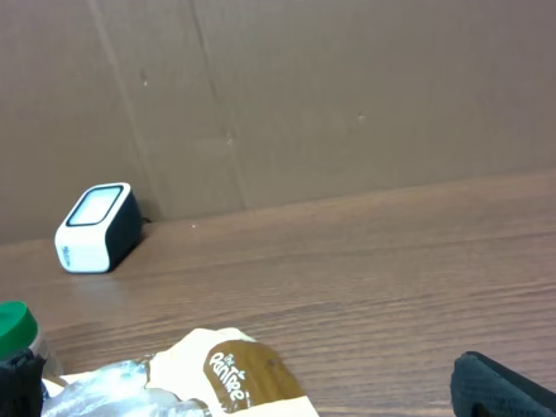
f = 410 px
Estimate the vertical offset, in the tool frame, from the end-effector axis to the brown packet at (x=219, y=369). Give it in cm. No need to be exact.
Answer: 16cm down
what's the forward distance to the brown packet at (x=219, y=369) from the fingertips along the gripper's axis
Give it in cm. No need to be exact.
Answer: 16cm
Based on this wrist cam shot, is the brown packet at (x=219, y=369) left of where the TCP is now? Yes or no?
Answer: Yes
